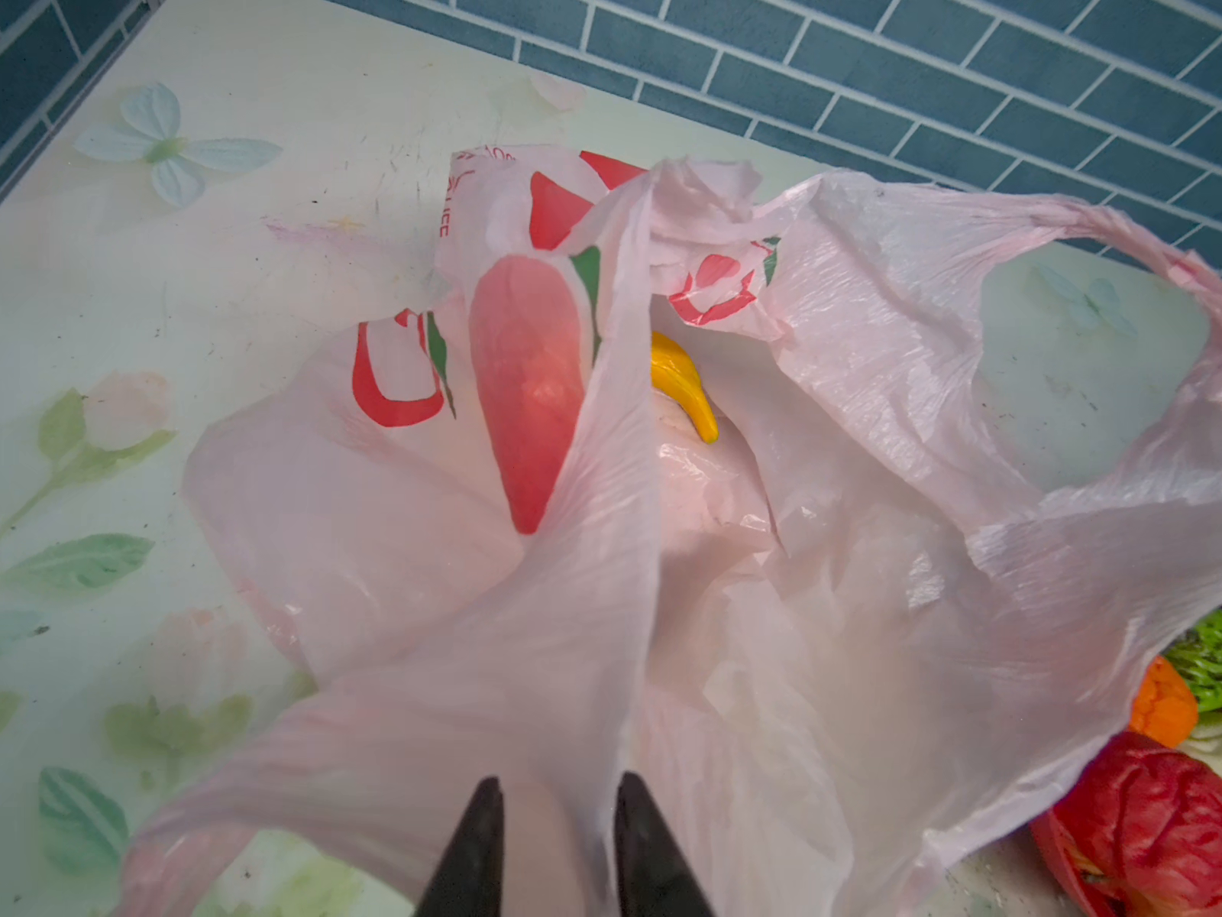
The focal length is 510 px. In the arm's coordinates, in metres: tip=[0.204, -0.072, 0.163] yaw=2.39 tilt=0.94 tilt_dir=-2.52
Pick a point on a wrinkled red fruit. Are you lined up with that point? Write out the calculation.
Wrinkled red fruit: pixel (1153, 819)
Going straight down, the gripper lands at: (550, 797)
Error right in the image ~ 0.297 m
Error up in the image ~ -0.019 m
Image right, in the arm's axes = (cos(yaw), sin(yaw)) = (cos(2.39), sin(2.39)) = (-0.731, 0.683)
Image up, in the arm's axes = (-sin(yaw), cos(yaw)) = (-0.683, -0.731)
Move = error right * image right + error up * image up = 0.297 * (-0.731, 0.683) + (-0.019) * (-0.683, -0.731) = (-0.204, 0.217) m
Goal = tip + move = (0.204, -0.072) + (-0.204, 0.217) = (0.000, 0.145) m
Distance to move = sqrt((-0.204)**2 + 0.217**2) = 0.298 m
Lined up (within 0.02 m)? 0.298 >= 0.02, so no
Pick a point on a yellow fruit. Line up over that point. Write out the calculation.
Yellow fruit: pixel (690, 399)
Going straight down, the gripper lands at: (550, 797)
Error right in the image ~ 0.121 m
Error up in the image ~ 0.190 m
Image right, in the arm's axes = (cos(yaw), sin(yaw)) = (cos(2.39), sin(2.39)) = (-0.731, 0.683)
Image up, in the arm's axes = (-sin(yaw), cos(yaw)) = (-0.683, -0.731)
Move = error right * image right + error up * image up = 0.121 * (-0.731, 0.683) + 0.190 * (-0.683, -0.731) = (-0.218, -0.056) m
Goal = tip + move = (0.204, -0.072) + (-0.218, -0.056) = (-0.014, -0.128) m
Distance to move = sqrt((-0.218)**2 + (-0.056)**2) = 0.225 m
Lined up before moving (within 0.02 m)? 0.225 >= 0.02, so no
